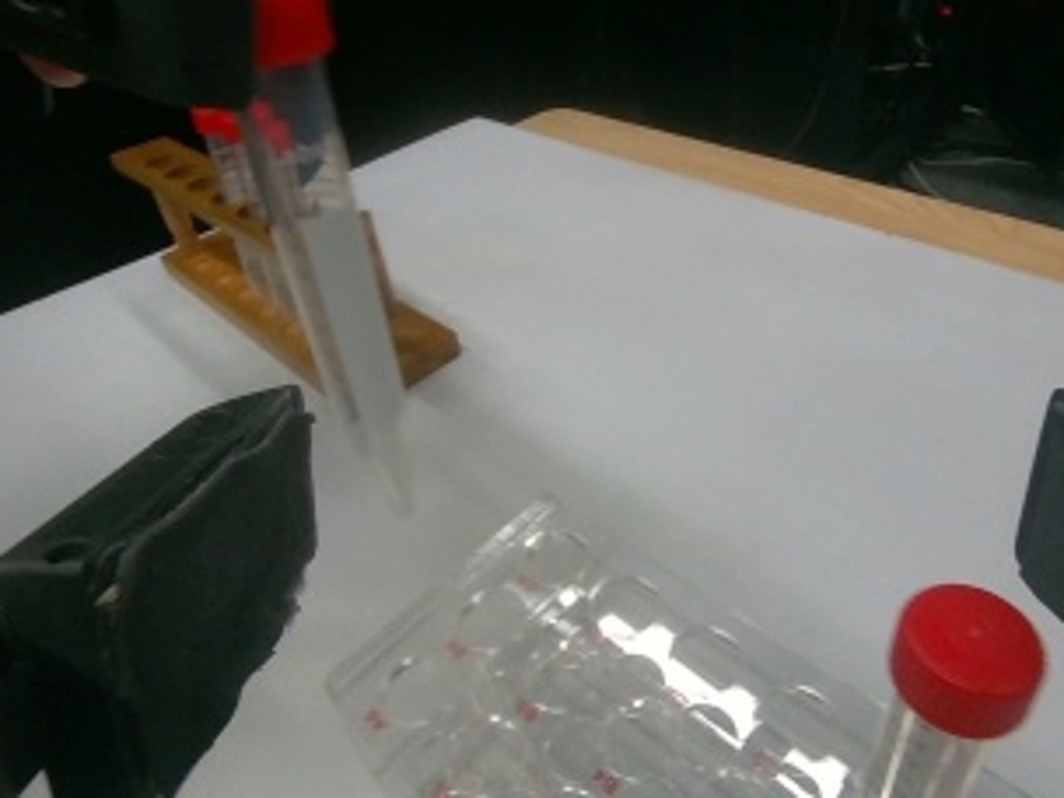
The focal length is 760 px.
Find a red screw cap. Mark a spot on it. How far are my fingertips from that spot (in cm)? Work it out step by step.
Where the fingertips would meet: pixel (647, 421), depth ≈ 11.2 cm
Red screw cap: pixel (967, 645), depth ≈ 11.2 cm
Forward = object depth − fingertip depth = 11.2 − 11.2 = 0.0 cm
Right of the fingertips ≈ 4.8 cm
Down from the fingertips ≈ 3.3 cm
Straight-line distance = √(forward² + right² + down²) = √(0.0² + 4.8² + 3.3²) = 5.8 cm
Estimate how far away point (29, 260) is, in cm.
86.3
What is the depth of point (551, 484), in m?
0.322
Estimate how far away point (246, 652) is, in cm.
7.6
